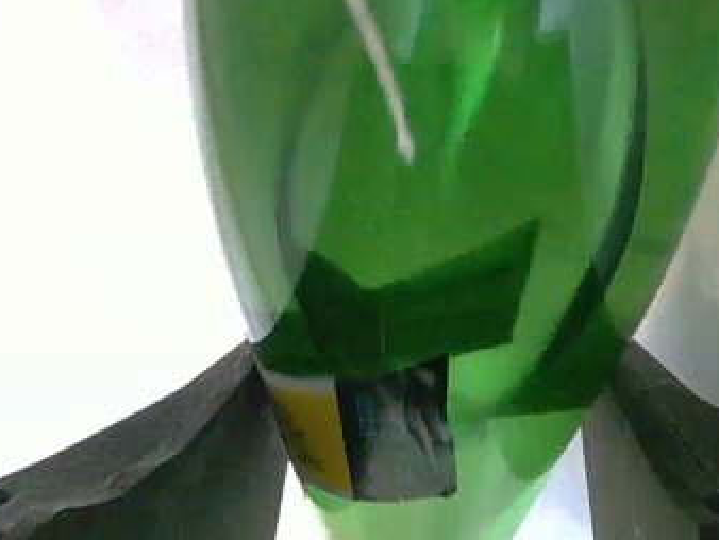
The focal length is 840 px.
Q: Based on this photo, what's the distance between the green bottle at (435, 45) and the spot at (209, 396)?
A: Approx. 5.3 centimeters.
Q: Which one's nearer, the green bottle at (435, 45) or the spot at (322, 413)?
A: The green bottle at (435, 45).
Q: what is distance of the spot at (41, 217) to the camera
A: Approx. 20.0 centimeters.
